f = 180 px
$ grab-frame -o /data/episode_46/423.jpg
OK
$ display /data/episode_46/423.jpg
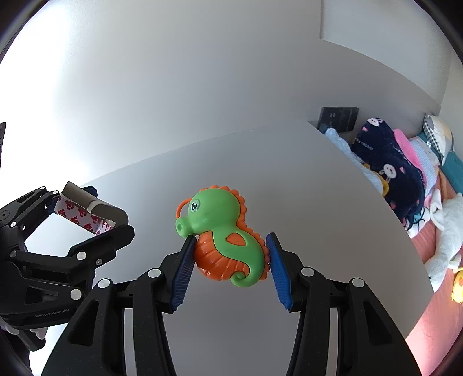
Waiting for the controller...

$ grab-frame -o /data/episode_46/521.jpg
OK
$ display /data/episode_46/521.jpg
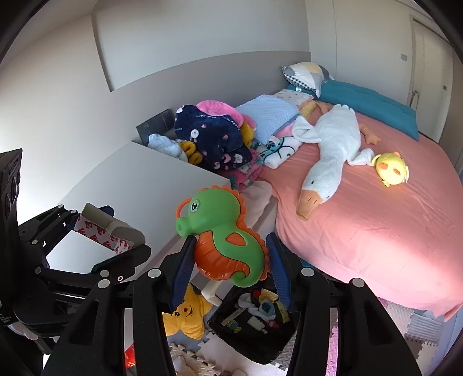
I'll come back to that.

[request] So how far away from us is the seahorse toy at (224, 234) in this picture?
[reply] That's 4.2 inches.
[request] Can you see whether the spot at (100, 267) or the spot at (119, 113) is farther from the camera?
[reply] Farther: the spot at (119, 113)
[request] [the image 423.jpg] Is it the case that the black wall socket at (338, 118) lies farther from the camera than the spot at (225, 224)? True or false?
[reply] true
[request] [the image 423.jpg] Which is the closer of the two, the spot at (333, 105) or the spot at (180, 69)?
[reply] The closer one is the spot at (180, 69).
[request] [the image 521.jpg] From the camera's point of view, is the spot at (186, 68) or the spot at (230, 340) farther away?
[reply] The spot at (186, 68) is more distant.
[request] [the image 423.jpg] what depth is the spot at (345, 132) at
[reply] Around 18.1 inches.
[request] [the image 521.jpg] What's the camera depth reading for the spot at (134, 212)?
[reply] Approximately 13.2 inches.
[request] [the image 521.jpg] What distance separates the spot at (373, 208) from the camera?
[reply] That's 22.1 inches.
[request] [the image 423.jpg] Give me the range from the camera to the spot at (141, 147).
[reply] The depth is 12.1 inches.
